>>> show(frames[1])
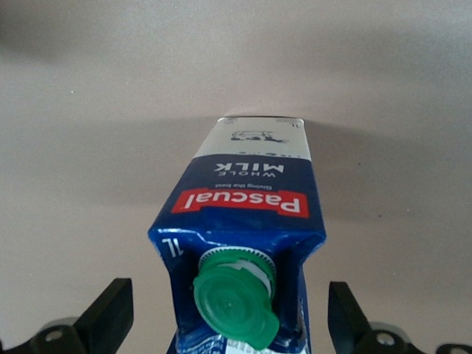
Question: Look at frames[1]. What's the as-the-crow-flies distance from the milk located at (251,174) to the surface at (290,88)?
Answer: 14.7 cm.

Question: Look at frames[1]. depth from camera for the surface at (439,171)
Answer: 30.2 cm.

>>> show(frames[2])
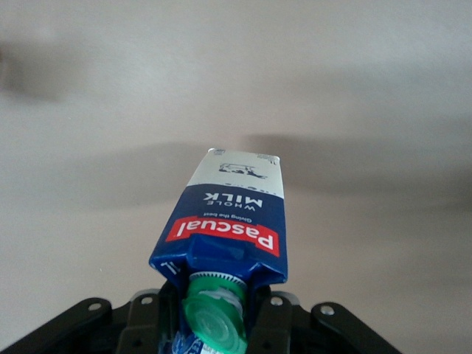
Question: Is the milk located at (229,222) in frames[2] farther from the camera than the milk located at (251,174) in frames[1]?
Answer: Nope.

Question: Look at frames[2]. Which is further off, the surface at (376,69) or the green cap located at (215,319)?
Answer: The surface at (376,69).

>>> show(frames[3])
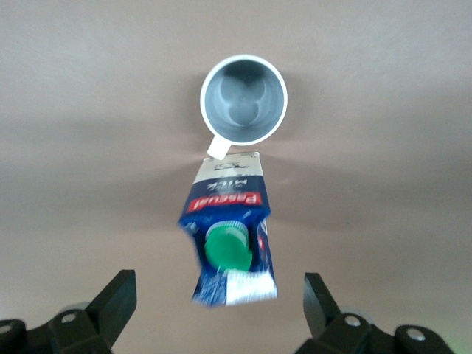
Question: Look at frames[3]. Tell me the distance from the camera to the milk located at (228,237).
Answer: 19.5 cm.

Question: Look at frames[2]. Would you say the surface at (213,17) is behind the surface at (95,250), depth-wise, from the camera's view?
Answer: Nope.

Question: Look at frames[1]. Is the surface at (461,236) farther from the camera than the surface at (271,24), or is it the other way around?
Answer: The surface at (461,236).

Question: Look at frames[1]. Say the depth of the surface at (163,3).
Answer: 27.6 cm.

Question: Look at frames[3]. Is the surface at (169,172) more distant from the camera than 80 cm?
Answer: Nope.

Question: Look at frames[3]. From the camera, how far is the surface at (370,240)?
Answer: 41.6 cm.

